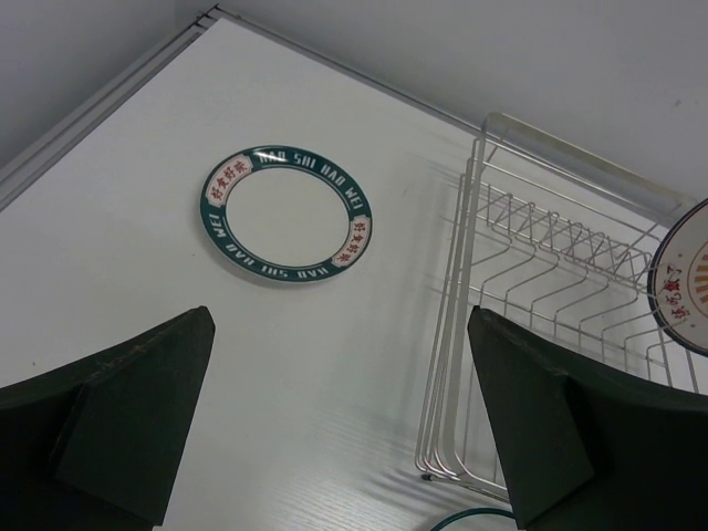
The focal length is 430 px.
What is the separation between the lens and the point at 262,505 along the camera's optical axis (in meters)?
0.320

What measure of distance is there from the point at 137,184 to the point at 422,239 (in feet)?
1.021

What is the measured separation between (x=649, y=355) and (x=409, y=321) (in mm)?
308

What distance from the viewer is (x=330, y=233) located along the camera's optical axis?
0.471m

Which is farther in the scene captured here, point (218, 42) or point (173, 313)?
point (218, 42)

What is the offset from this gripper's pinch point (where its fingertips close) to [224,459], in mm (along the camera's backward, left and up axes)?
(-180, 96, -129)

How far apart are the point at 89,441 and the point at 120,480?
0.054ft

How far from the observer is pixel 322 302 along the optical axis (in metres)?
0.425

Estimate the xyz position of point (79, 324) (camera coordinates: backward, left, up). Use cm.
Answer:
(-35.0, 22.8, -4.8)

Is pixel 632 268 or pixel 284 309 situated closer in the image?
pixel 284 309

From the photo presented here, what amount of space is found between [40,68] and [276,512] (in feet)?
1.761

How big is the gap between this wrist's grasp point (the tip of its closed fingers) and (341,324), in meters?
0.272

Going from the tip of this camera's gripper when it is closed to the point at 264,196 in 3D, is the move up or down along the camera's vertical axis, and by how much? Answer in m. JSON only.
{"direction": "up", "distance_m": 0.095}

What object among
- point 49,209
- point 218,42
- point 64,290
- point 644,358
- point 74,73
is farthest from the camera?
point 218,42

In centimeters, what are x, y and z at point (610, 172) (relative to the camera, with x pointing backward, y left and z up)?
(-53.2, -31.2, 11.6)

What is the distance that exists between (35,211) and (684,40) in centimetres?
77.0

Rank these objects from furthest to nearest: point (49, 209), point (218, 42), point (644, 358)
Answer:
1. point (218, 42)
2. point (644, 358)
3. point (49, 209)

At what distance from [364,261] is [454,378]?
17.4cm

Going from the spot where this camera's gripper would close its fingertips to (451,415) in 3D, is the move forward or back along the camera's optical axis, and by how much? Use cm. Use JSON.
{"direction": "forward", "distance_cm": 16.3}

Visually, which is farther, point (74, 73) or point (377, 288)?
point (74, 73)

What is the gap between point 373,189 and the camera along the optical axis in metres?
0.528

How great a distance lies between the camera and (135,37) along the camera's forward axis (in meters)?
0.619

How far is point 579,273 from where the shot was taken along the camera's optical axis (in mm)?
554

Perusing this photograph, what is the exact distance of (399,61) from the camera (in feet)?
2.191

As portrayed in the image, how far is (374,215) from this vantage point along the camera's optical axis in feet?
1.663

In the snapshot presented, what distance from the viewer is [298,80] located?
0.600 meters

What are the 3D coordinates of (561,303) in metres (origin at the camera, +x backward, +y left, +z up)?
(-0.516, -0.243, -0.045)
